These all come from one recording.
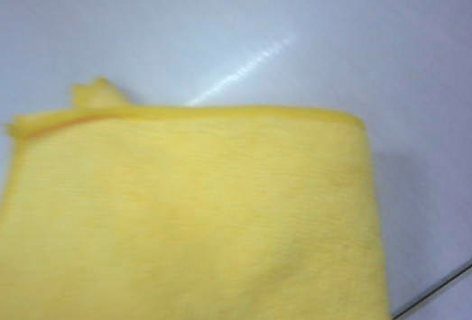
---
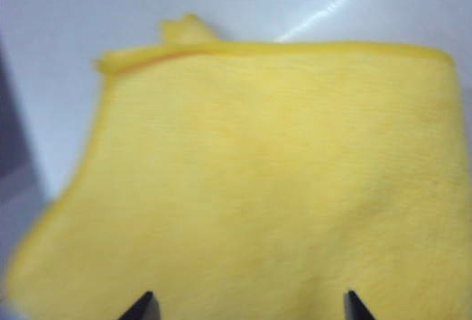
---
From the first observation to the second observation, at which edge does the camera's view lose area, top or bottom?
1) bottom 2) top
2
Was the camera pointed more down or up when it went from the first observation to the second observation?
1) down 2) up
1
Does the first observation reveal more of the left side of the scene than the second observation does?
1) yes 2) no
2
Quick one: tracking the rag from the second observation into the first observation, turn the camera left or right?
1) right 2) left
2
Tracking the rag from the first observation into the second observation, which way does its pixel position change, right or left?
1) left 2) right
2
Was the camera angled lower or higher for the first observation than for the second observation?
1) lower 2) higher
2
